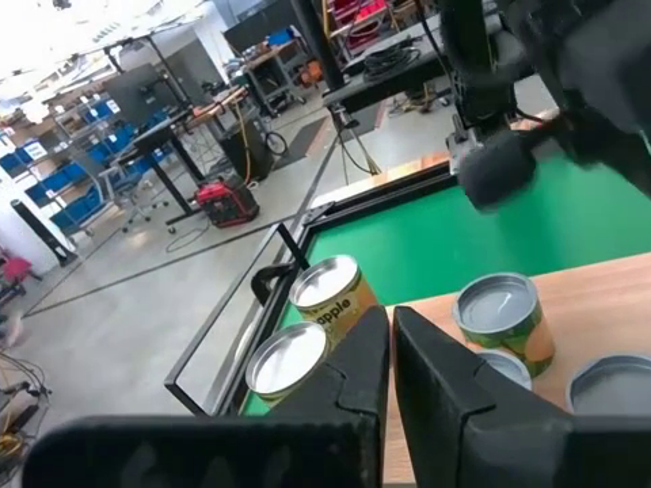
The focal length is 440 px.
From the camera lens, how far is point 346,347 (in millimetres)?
80

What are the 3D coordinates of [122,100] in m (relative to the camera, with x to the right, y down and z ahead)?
(-1.808, -1.280, 4.021)

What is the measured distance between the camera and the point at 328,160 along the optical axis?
415.0 centimetres

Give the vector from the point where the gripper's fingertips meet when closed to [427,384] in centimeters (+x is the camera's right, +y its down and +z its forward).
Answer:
(0.1, 0.3, -3.7)

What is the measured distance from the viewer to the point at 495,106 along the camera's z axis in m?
0.651

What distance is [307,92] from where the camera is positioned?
6080 mm

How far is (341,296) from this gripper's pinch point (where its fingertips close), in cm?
25.6

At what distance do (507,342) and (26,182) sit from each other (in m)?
6.502

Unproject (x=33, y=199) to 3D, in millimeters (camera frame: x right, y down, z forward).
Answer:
(-3613, -545, 5606)

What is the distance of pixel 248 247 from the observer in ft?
11.394

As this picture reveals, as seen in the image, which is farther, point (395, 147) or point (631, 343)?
point (395, 147)

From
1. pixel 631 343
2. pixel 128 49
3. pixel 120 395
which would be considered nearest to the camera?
pixel 631 343

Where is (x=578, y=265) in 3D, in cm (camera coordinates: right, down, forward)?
(26.8, 2.2, 44.9)

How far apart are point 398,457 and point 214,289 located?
2.949m

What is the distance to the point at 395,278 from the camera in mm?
595

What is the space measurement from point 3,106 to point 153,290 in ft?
11.167

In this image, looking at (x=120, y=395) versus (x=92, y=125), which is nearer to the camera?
(x=120, y=395)

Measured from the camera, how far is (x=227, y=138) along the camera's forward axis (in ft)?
15.439

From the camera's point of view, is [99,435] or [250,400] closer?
[99,435]

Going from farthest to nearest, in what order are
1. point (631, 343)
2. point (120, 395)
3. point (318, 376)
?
point (120, 395)
point (631, 343)
point (318, 376)

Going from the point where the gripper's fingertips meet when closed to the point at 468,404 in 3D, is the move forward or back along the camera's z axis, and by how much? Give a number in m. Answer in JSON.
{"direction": "back", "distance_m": 0.050}

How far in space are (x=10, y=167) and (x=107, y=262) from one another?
1.739 metres

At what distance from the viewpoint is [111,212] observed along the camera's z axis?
5.844 metres

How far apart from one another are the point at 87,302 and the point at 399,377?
189.50 inches

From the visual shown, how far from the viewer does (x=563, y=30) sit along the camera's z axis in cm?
19.4

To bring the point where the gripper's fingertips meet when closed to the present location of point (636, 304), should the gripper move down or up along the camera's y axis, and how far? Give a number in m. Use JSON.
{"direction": "down", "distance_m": 0.027}

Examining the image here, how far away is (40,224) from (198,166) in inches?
89.48
